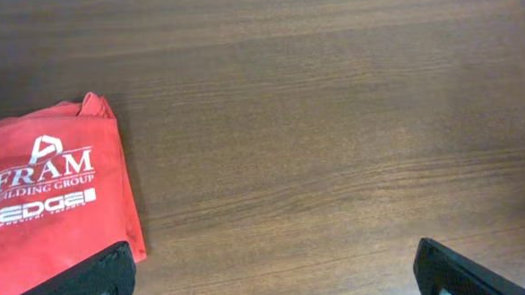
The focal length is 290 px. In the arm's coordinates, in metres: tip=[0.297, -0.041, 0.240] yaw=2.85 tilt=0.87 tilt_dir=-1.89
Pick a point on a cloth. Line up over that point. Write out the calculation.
Cloth: at (64, 211)
Spot straight below the gripper: (266, 274)
Offset right in the picture ≈ -0.220 m
Offset up in the picture ≈ 0.058 m
Picture right, in the arm's axes = (cos(yaw), sin(yaw)) = (cos(2.85), sin(2.85)) = (-0.958, 0.287)
Picture up, in the arm's axes = (-sin(yaw), cos(yaw)) = (-0.287, -0.958)
Move = offset right · picture right + offset up · picture up = -0.220 · (-0.958, 0.287) + 0.058 · (-0.287, -0.958) = (0.194, -0.119) m
Goal = tip + move = (0.297, -0.041) + (0.194, -0.119) = (0.491, -0.160) m
Length of the move = √(0.194² + (-0.119)²) = 0.228 m
Lined up to begin with (within 0.02 m)? 0.228 ≥ 0.02, so no
